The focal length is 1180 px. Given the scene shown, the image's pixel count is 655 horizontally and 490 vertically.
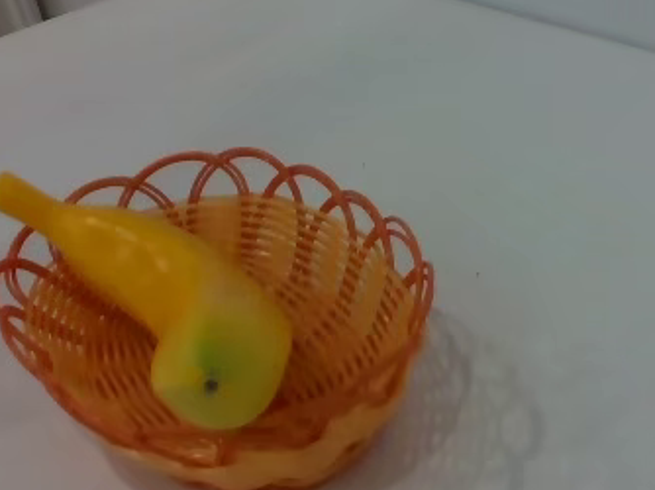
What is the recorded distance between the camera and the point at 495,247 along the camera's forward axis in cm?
45.7

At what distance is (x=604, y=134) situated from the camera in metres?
0.521

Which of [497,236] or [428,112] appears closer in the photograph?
[497,236]

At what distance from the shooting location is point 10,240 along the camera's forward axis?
536 millimetres

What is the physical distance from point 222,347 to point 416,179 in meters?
0.231

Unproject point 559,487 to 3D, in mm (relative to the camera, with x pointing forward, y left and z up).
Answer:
(340, -67, -69)

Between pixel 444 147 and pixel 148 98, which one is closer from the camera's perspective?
pixel 444 147

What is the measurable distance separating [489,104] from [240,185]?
0.177 metres

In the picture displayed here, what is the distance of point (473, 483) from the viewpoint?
0.347m

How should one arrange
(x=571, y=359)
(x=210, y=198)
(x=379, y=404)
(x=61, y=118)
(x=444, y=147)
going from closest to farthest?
(x=379, y=404), (x=571, y=359), (x=210, y=198), (x=444, y=147), (x=61, y=118)

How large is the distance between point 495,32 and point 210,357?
39.5cm

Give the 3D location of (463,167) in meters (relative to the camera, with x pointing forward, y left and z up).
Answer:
(0.517, -0.060, 0.034)

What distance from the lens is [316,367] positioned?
0.391 meters

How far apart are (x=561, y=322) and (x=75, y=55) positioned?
1.393 ft

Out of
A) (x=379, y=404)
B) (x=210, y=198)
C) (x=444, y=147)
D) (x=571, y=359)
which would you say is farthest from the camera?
(x=444, y=147)

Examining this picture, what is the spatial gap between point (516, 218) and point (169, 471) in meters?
0.192

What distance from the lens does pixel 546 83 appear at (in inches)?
22.70

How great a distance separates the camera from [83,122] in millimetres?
639

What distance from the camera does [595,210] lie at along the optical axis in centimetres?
46.6

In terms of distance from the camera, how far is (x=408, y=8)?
2.298 ft

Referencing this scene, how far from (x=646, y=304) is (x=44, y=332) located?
206mm

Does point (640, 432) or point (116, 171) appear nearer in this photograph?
point (640, 432)

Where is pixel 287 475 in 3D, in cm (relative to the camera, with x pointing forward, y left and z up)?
(34.3, 1.2, -6.7)
